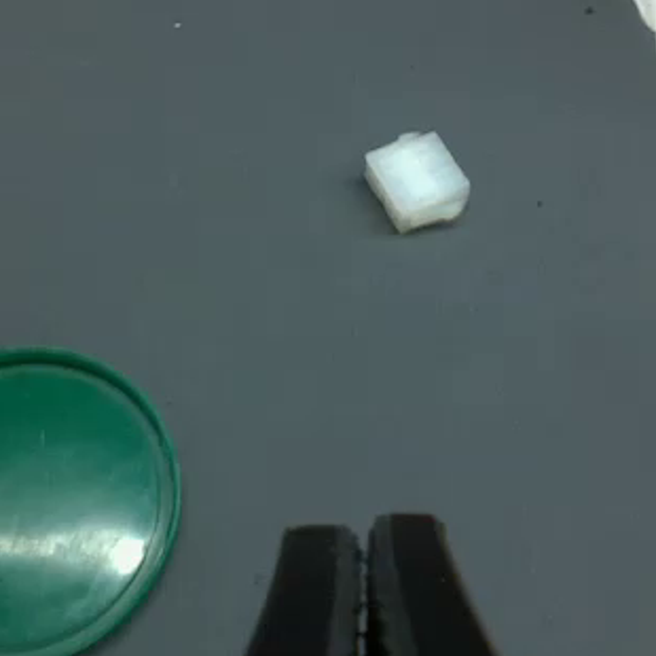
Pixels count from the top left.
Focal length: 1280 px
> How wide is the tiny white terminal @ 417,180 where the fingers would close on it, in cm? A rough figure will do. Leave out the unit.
3
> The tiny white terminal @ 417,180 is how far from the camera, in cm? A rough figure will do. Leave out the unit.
38
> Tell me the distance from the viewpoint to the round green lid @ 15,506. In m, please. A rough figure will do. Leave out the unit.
0.34
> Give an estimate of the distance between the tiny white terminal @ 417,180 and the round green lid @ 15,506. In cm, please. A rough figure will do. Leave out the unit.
15
